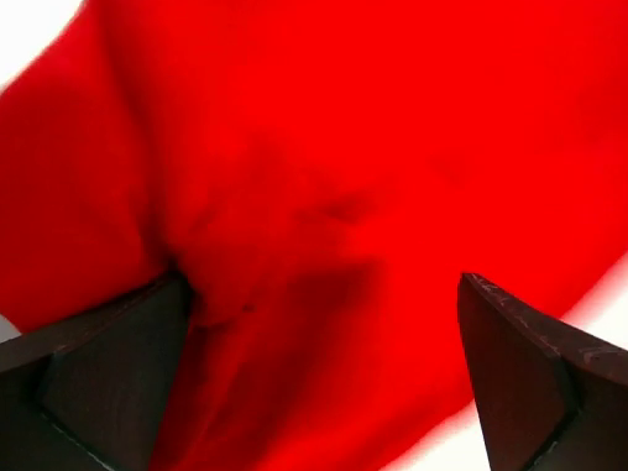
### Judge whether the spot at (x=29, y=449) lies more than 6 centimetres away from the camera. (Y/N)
Y

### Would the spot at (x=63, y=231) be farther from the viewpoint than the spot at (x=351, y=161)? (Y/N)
N

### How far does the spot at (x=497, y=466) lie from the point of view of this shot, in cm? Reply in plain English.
From the viewpoint of this photo, the spot at (x=497, y=466) is 11.1 centimetres away.

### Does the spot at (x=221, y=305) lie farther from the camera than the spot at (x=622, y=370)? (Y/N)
Y

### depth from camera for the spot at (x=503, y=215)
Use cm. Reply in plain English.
From the lens, the spot at (x=503, y=215) is about 19.8 centimetres away.

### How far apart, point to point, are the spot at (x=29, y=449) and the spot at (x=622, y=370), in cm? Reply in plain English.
The real-world distance between the spot at (x=29, y=449) and the spot at (x=622, y=370) is approximately 9.3 centimetres.

